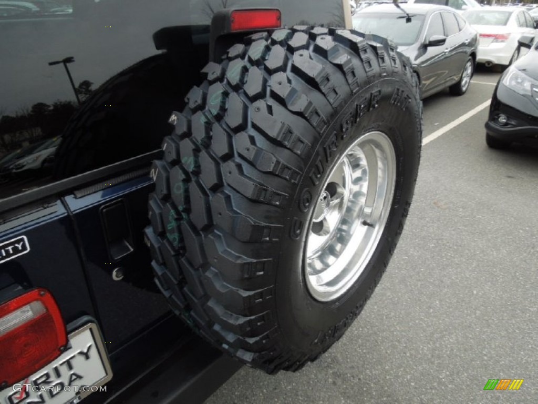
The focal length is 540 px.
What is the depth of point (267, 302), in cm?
131.3
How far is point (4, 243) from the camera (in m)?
1.103
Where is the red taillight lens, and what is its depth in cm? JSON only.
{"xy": [255, 19], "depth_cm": 137.7}
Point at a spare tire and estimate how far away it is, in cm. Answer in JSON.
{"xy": [285, 191], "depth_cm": 124.0}
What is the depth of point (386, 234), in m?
1.956
